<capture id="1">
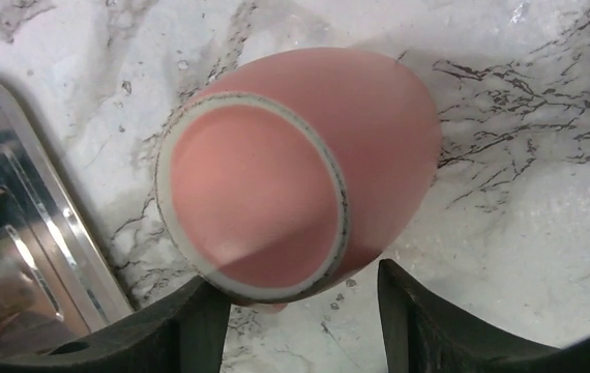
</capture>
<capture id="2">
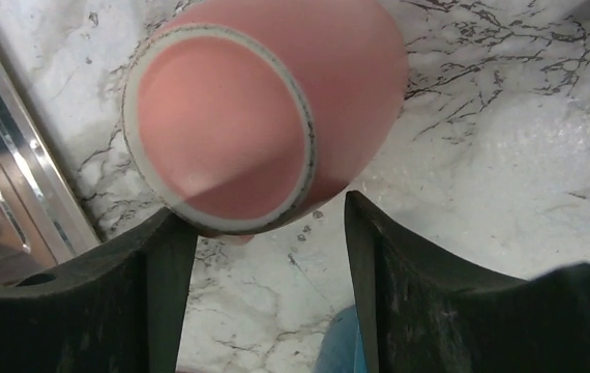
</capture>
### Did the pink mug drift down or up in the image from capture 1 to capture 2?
up

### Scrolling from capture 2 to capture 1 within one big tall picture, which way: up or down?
up

